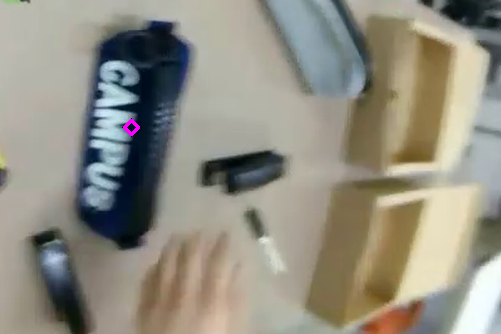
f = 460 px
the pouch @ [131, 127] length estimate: 8.5 inches.
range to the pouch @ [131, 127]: 16.9 inches.
